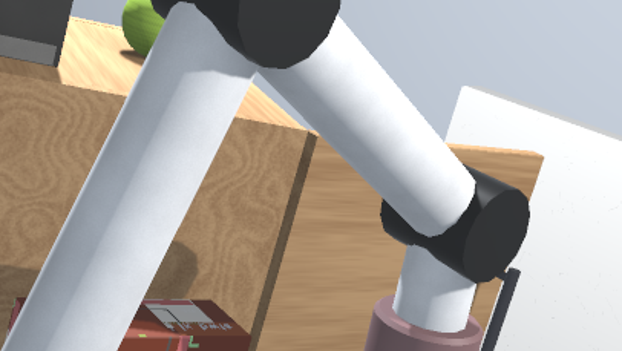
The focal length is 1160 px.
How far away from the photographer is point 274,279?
0.890 m

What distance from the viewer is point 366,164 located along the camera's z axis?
25.16 inches

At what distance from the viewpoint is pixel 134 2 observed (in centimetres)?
94.3

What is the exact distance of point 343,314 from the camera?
3.120 ft

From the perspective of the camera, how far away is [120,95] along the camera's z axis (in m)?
0.806

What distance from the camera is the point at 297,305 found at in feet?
2.999

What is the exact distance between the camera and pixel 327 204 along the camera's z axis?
0.893 m

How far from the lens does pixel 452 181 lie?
68.3cm
